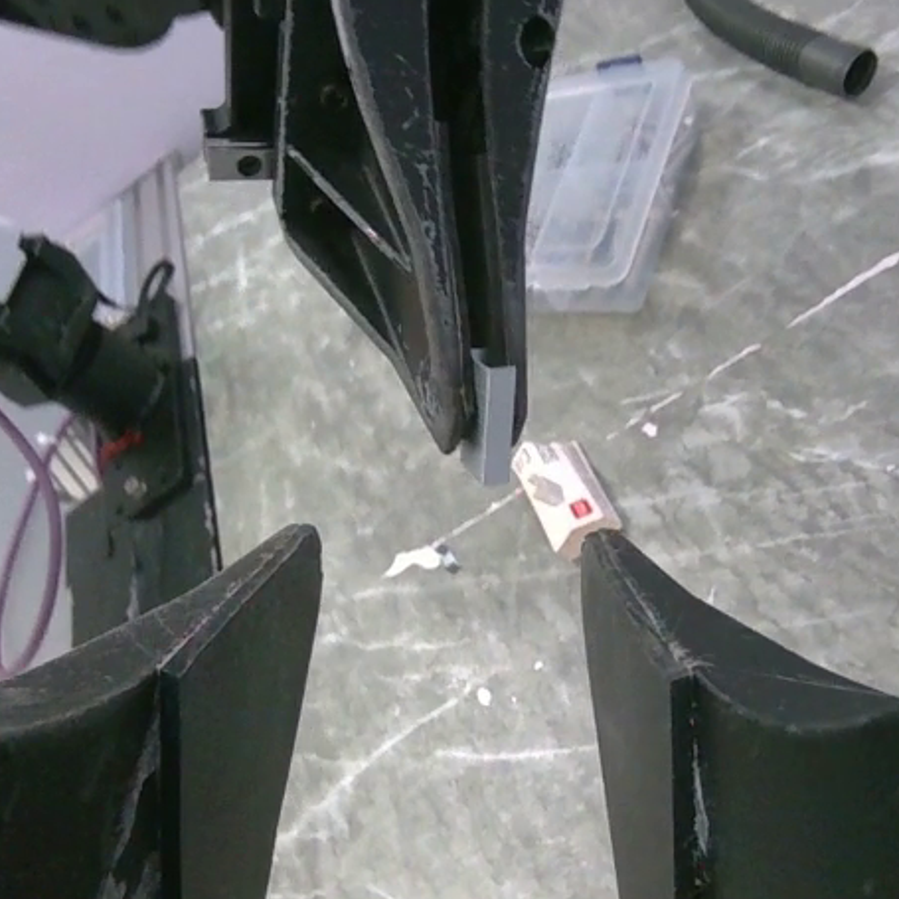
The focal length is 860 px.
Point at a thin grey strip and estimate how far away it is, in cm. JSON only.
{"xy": [492, 413], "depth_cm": 17.1}
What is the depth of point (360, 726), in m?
0.405
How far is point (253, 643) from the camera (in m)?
0.108
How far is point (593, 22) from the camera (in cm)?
56.6
